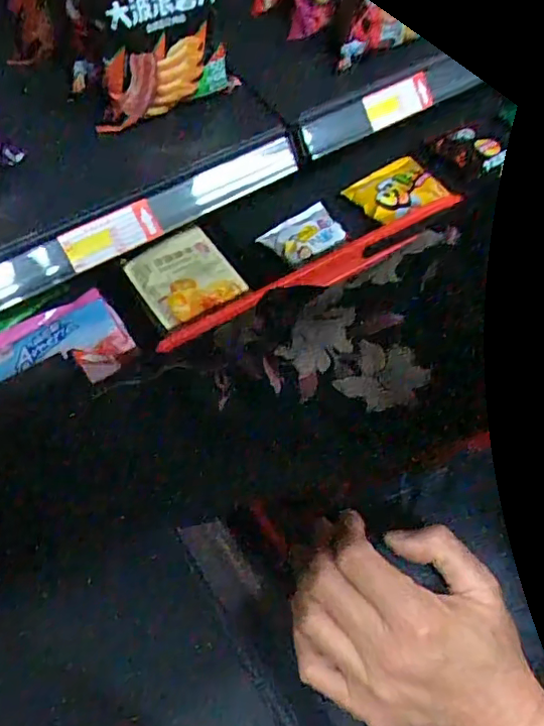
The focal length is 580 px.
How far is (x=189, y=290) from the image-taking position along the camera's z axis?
0.79 m

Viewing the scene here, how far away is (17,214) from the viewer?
621 mm

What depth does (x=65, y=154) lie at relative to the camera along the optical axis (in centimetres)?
60.2

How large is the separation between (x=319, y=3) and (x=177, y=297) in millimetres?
395

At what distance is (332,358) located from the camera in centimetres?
26.2

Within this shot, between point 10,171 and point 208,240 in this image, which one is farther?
point 208,240

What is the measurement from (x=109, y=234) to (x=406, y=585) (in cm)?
40.7

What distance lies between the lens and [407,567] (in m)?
0.31

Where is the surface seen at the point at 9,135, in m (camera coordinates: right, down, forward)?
(-0.252, -0.218, 0.555)

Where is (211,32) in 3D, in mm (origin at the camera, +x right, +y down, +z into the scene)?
(-62, -336, 587)

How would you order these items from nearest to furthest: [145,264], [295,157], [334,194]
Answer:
[295,157] < [145,264] < [334,194]

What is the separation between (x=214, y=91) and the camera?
2.068 feet

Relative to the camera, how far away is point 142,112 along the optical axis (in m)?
0.59

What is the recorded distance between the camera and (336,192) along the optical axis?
960 mm

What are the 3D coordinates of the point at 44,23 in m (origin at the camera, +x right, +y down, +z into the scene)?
(-0.266, -0.397, 0.675)

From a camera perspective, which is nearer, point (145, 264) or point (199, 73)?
point (199, 73)

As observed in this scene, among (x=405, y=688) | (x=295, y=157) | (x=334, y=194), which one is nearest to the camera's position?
(x=405, y=688)

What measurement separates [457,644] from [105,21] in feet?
1.88

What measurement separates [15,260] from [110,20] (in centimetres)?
28.2

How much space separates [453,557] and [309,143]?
0.46m

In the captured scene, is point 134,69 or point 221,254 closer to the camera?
point 134,69

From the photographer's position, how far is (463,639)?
0.957 ft

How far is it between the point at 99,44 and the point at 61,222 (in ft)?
0.64
